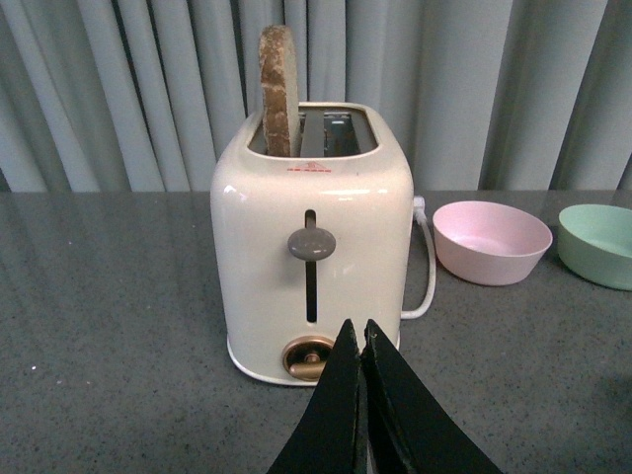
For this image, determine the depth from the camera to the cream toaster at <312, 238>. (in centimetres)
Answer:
19.4 centimetres
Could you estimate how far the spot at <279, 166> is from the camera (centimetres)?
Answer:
22.4 centimetres
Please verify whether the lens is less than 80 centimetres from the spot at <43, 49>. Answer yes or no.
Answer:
yes
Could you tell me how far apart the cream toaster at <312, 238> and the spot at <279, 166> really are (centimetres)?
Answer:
5.4 centimetres
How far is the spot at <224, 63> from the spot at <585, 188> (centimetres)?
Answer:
56.0 centimetres
